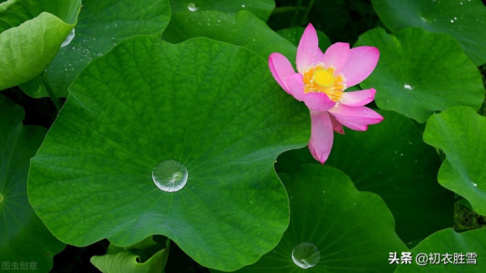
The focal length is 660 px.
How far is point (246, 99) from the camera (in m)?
0.92
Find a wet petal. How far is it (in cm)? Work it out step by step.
Position in the image: (320, 135)
Edges: (320, 111), (321, 162)
Size in pixels = √((321 - 320)² + (162 - 111)²) = 51 px
Physical size ≈ 7.2 cm
Distance from the camera = focal length × physical size / size in pixels = 660 × 7.2 / 51 = 93.2 cm
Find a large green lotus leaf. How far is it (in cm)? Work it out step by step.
Position in the image: (180, 129)
Edges: (32, 164), (308, 137)
Size in pixels = √((308 - 32)² + (164 - 137)²) = 277 px
Physical size ≈ 37.4 cm
Distance from the camera = focal length × physical size / size in pixels = 660 × 37.4 / 277 = 89.1 cm
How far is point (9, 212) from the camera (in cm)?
99.1
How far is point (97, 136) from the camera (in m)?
0.88
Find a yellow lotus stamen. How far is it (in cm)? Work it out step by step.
Position in the image: (324, 81)
Edges: (303, 73), (343, 89)
Size in pixels = √((343 - 303)² + (89 - 73)²) = 43 px
Physical size ≈ 6.3 cm
Distance from the camera = focal length × physical size / size in pixels = 660 × 6.3 / 43 = 96.7 cm
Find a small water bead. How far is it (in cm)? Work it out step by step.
Position in the image: (170, 175)
Edges: (152, 174), (187, 176)
Size in pixels = √((187 - 152)² + (176 - 174)²) = 35 px
Physical size ≈ 4.8 cm
Distance from the camera = focal length × physical size / size in pixels = 660 × 4.8 / 35 = 90.5 cm
